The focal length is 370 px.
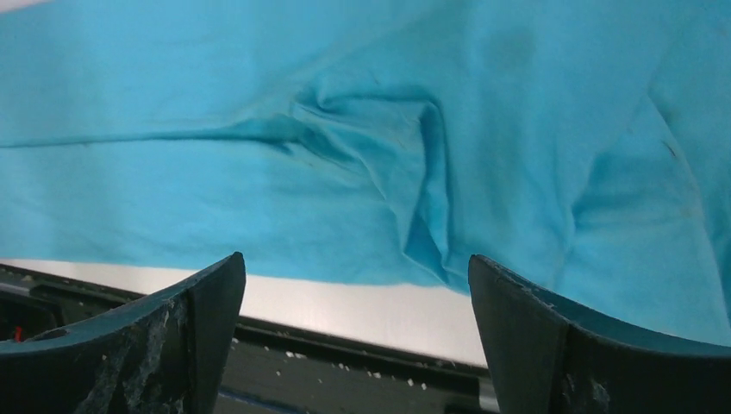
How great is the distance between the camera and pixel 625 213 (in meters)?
0.20

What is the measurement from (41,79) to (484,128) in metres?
0.35

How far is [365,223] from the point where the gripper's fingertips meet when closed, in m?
0.10

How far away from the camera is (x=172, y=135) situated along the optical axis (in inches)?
10.93

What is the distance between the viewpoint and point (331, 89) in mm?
221

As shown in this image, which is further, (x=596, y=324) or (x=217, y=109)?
(x=217, y=109)

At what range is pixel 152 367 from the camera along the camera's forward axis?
3.23 inches

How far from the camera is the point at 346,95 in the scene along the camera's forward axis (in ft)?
0.72

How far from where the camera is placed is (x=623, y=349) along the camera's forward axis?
6.2cm

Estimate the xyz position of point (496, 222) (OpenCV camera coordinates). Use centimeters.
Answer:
(7.7, 0.8, 21.9)

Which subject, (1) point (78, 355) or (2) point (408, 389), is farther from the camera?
(2) point (408, 389)

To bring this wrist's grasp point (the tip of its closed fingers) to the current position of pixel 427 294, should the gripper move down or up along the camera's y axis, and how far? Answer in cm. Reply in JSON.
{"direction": "down", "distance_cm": 3.6}

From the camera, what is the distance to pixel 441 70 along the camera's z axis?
8.03 inches

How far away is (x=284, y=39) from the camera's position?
0.23 m

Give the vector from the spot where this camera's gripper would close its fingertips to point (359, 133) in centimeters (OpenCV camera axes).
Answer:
(0.0, -6.6, 7.3)

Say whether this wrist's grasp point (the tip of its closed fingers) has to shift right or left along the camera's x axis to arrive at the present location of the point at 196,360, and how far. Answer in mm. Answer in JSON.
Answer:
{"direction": "left", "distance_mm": 43}

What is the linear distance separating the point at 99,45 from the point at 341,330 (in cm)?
28.0

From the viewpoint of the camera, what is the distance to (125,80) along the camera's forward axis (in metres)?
0.28

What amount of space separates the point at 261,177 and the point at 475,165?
14.3 centimetres

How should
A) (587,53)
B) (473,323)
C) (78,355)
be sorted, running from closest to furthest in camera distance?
(78,355) → (587,53) → (473,323)

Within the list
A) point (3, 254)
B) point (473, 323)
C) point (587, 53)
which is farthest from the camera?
point (3, 254)

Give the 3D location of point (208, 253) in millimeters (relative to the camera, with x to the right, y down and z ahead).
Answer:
(-127, 35, 299)

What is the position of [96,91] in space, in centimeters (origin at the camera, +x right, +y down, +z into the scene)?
(-21.1, -9.2, 28.8)

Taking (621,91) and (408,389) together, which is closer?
(621,91)

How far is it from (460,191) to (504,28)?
0.291ft

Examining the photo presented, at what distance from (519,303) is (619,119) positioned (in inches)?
5.43

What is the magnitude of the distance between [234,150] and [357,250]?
0.11 meters
